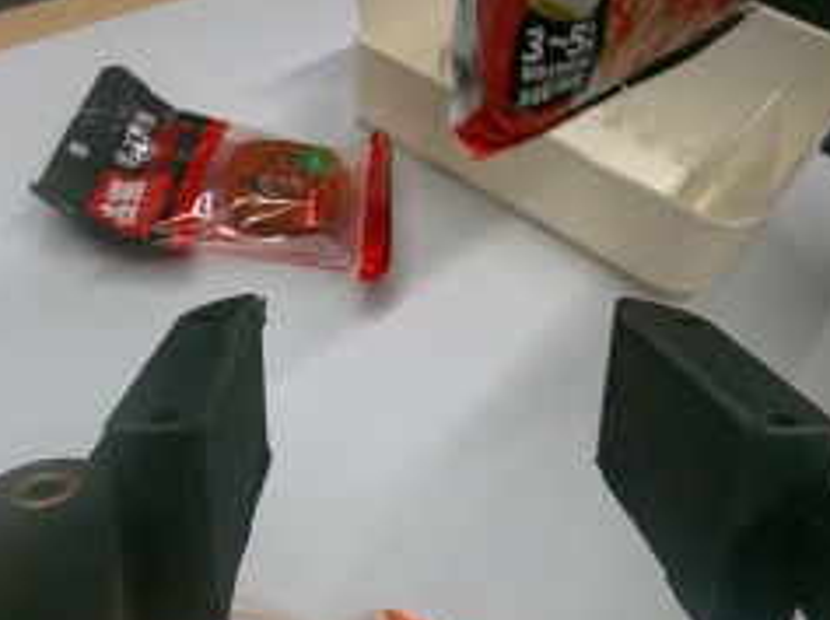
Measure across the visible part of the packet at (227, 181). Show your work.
Physical span ~ 15.1 cm
Opposite edges: (66, 140), (391, 223)
Span in the image = sqrt((391 - 66)**2 + (223 - 140)**2) = 335 px
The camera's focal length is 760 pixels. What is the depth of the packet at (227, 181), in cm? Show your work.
Distance from the camera = focal length * physical span / span in the image = 760 * 15.1 / 335 = 34.3 cm
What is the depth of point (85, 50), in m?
0.427
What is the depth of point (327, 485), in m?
0.266
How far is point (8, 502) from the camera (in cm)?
7.4
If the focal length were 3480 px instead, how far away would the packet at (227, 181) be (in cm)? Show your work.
Distance from the camera = focal length * physical span / span in the image = 3480 * 15.1 / 335 = 156.9 cm
